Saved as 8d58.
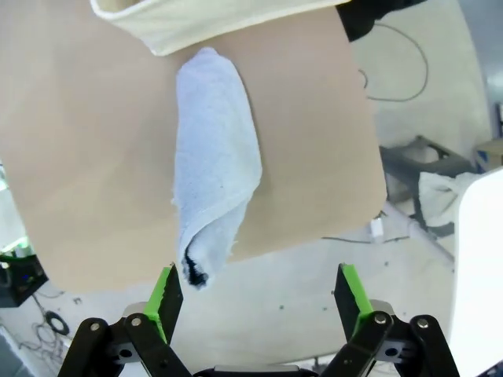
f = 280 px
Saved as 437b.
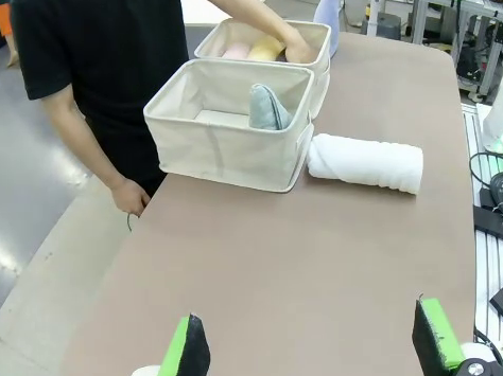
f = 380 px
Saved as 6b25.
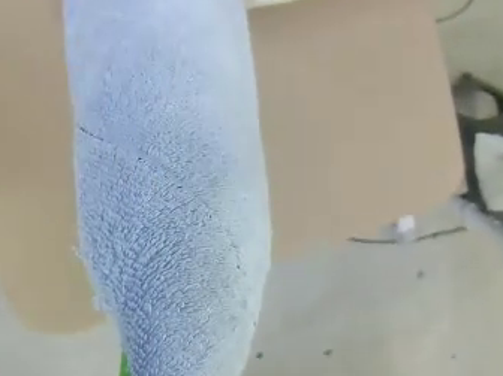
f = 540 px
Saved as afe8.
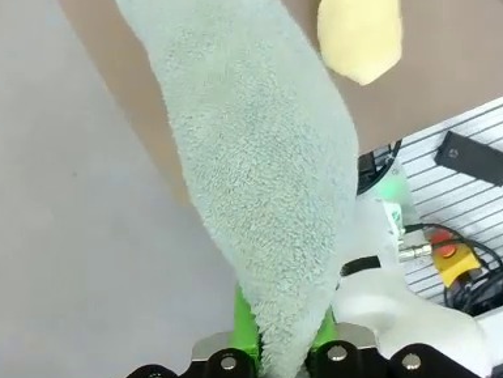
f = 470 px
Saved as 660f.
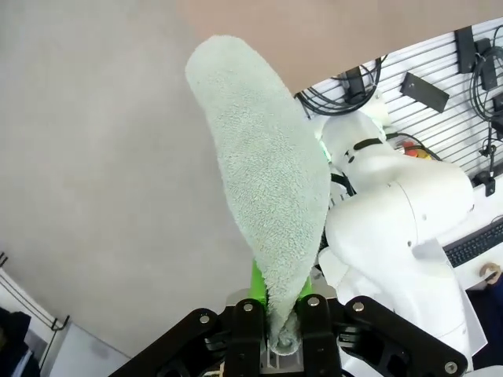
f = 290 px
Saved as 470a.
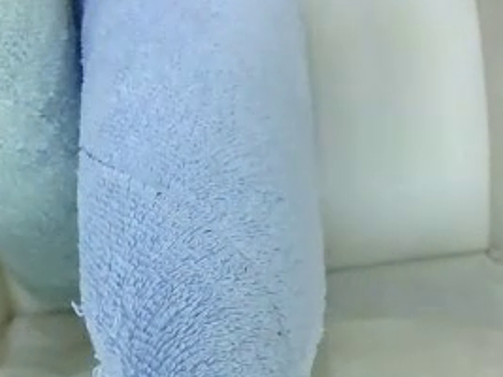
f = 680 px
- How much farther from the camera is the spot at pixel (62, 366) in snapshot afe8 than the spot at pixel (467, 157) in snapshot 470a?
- 1878 millimetres
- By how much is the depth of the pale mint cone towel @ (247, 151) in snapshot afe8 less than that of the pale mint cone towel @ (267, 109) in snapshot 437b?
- 463 millimetres
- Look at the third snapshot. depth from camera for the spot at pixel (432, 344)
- 1884 millimetres
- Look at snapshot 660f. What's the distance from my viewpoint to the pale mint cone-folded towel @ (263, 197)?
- 139 millimetres
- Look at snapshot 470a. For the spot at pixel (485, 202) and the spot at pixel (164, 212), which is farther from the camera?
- The spot at pixel (485, 202)
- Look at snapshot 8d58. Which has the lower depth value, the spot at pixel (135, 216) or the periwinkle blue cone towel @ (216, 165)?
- The periwinkle blue cone towel @ (216, 165)
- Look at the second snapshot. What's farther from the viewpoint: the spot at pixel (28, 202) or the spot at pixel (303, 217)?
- The spot at pixel (28, 202)
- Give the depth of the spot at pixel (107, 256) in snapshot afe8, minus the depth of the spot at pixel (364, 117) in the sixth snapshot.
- 1488 millimetres
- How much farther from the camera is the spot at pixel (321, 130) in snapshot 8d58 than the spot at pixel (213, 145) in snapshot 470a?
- 201 millimetres
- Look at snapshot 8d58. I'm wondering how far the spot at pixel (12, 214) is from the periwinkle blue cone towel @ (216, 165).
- 607 millimetres
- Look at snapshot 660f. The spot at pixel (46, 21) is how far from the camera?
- 1076 millimetres
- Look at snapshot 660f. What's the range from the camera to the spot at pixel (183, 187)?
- 1667 millimetres
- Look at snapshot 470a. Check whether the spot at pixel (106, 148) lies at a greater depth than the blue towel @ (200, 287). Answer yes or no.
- Yes
